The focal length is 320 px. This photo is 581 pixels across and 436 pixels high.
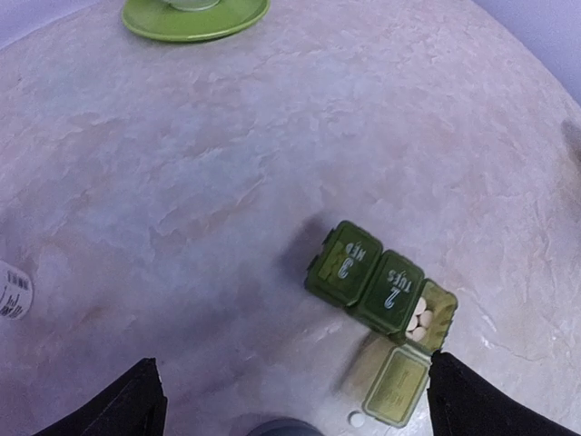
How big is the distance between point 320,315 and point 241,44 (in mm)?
237

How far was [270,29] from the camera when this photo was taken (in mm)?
277

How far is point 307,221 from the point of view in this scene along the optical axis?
198 mm

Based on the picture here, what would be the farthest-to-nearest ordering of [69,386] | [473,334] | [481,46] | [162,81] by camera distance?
[481,46], [162,81], [473,334], [69,386]

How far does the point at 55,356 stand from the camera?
136 mm

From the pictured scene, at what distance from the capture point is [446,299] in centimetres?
17.1

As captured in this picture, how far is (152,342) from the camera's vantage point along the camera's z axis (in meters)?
0.15

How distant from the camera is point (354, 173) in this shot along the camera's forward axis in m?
0.22

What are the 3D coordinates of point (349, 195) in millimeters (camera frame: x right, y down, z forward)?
(39, -15, 210)

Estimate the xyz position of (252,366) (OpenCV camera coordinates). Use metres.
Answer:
(-0.021, 0.078, 0.157)

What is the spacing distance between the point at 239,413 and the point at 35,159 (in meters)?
0.22

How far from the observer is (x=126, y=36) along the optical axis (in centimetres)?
24.8

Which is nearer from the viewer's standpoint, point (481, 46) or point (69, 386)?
point (69, 386)

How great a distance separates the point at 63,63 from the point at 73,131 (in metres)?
0.10

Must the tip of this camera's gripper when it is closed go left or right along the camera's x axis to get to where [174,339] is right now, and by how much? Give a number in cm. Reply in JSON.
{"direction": "left", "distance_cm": 6.4}

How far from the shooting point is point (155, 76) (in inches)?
9.03

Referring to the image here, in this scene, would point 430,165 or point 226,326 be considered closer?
point 226,326

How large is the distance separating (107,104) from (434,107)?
11.12 inches

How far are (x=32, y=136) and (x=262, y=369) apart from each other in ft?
0.79

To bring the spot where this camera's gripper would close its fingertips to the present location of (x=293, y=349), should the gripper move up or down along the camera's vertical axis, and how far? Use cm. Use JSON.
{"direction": "down", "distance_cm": 2.0}

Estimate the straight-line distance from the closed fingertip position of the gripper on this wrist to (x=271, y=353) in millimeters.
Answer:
72

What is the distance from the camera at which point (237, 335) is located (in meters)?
0.16

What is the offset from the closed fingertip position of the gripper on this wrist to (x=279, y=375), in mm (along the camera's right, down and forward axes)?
(-8, 33, 63)

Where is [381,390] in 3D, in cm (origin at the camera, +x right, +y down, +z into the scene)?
(4.6, 8.7, 14.3)

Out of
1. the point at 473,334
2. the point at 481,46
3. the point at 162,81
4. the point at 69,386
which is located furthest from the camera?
the point at 481,46

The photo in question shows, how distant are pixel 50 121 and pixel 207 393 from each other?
23.0 cm

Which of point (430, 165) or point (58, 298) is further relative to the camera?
point (430, 165)
